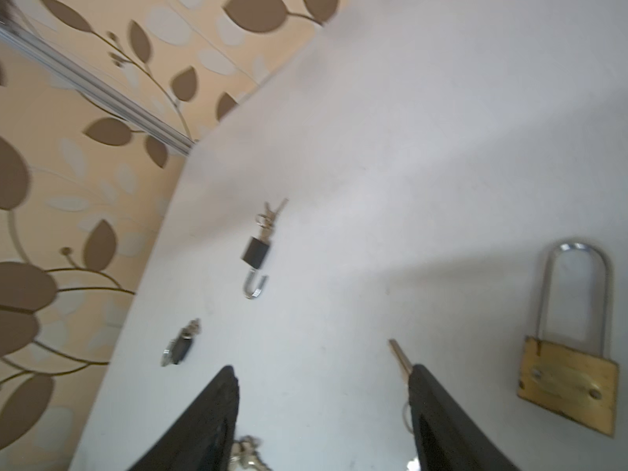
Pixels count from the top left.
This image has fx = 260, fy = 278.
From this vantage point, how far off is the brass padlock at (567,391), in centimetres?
10.5 cm
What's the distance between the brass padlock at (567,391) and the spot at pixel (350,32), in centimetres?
43.3 cm
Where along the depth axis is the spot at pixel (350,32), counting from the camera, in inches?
14.7 in
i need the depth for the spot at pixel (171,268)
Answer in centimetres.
49.5 cm
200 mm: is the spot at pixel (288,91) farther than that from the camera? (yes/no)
Yes
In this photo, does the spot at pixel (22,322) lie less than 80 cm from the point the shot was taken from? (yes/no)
Yes
